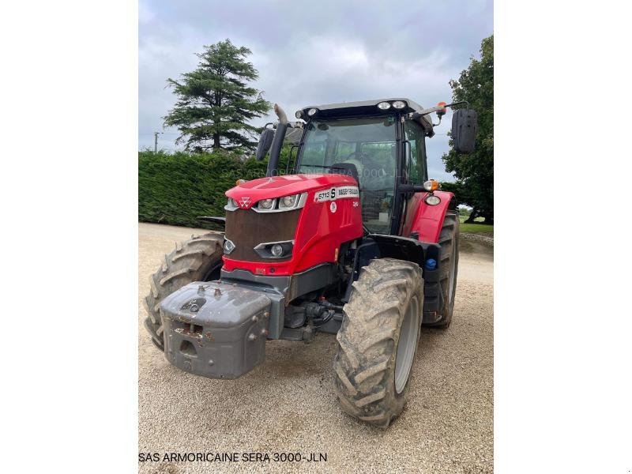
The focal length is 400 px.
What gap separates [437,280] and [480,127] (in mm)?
6330

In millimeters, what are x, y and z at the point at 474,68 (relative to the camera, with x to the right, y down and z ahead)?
(3920, -4174, 9859)

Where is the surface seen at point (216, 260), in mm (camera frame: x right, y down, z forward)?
(-806, 188, 3215)

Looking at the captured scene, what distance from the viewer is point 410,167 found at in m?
3.49

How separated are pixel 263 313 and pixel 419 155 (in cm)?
230

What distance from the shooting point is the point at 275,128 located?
12.0ft

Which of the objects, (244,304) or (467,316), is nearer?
(244,304)

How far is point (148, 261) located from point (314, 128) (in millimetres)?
5092

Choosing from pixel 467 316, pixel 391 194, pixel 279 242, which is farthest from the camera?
pixel 467 316

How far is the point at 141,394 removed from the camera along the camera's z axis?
288 centimetres

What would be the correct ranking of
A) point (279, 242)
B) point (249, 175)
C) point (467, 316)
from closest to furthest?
point (279, 242)
point (467, 316)
point (249, 175)

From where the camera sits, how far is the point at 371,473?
2.16 metres

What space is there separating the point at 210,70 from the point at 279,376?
16139 mm

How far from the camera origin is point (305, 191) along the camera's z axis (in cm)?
263

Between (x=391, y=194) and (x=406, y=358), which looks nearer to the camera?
(x=406, y=358)

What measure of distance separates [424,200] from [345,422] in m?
2.17

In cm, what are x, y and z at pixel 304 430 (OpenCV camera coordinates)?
(-7, 120, 247)

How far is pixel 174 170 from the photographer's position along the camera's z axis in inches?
514

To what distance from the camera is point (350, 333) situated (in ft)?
7.45

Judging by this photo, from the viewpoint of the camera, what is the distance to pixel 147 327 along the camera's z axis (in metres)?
2.99

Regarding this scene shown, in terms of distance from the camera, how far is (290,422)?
2555 mm

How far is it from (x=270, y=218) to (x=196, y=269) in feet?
2.70

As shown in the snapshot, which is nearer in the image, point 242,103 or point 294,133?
point 294,133
